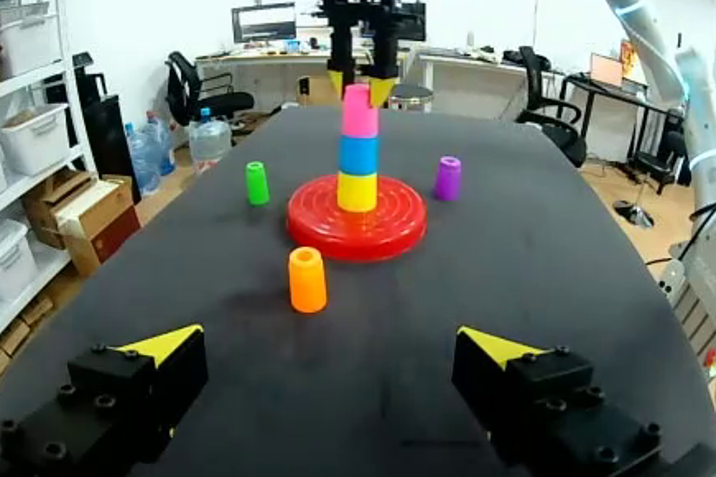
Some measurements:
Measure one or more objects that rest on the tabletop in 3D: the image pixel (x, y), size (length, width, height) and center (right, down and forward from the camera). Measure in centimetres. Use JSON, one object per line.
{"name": "orange cup", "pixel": [308, 293], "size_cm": [3.0, 2.6, 5.3], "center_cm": [-4.3, 4.0, 30.3]}

